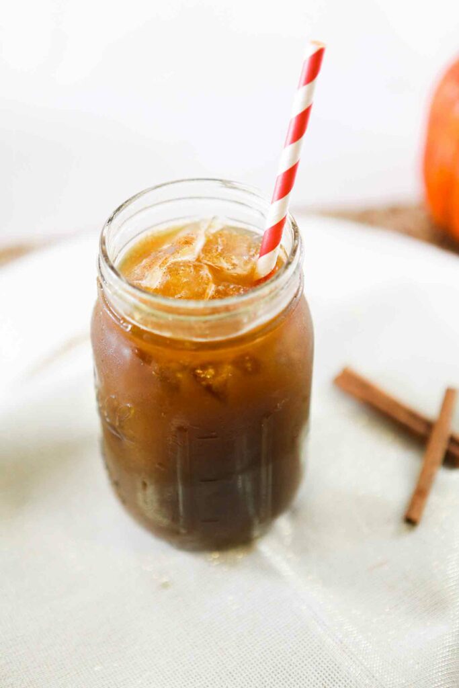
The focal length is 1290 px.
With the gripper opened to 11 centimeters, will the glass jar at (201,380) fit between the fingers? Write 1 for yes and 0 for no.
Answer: 1
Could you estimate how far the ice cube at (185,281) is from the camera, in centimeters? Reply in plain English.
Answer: The ice cube at (185,281) sits 47.1 centimeters from the camera.
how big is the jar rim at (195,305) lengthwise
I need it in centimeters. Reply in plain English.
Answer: The maximum extent of the jar rim at (195,305) is roughly 7.0 centimeters.
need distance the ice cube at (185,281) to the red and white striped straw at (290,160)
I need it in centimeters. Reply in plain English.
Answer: The straight-line distance between the ice cube at (185,281) and the red and white striped straw at (290,160) is 6.0 centimeters.
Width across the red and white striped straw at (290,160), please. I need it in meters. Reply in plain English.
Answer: Edge to edge, the red and white striped straw at (290,160) spans 0.006 meters.
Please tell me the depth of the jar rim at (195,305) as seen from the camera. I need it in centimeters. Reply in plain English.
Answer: The distance between the lens and the jar rim at (195,305) is 44.2 centimeters.
